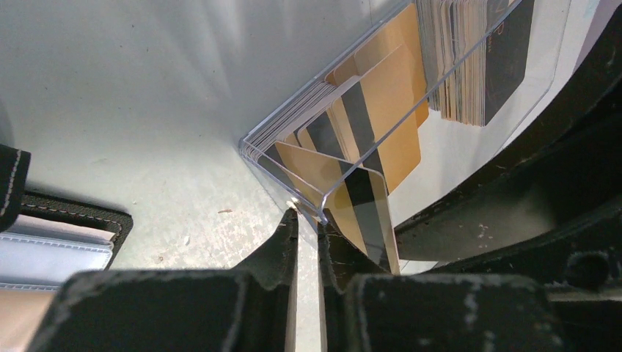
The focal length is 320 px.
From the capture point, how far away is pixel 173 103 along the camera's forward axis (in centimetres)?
12.4

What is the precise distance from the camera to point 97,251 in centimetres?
11.8

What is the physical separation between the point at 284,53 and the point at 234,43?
0.085 ft

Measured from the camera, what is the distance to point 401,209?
0.939 feet

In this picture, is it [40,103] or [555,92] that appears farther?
[555,92]

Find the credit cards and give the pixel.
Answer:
[382,103]

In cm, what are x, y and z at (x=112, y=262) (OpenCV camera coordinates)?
(-8.5, 3.6, 13.3)

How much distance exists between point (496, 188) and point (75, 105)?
146mm

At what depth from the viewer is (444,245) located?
136 mm

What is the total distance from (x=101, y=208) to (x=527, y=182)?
6.07 inches

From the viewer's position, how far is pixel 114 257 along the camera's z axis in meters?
0.129

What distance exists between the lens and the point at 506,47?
0.603 ft

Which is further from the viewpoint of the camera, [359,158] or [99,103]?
[359,158]

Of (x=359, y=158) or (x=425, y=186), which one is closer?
(x=359, y=158)

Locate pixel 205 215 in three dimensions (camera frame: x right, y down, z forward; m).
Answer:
(-0.053, 0.019, 0.154)

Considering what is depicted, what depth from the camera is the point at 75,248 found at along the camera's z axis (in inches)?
4.46

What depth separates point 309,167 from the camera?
132 millimetres

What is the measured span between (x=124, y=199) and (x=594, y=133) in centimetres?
16.1
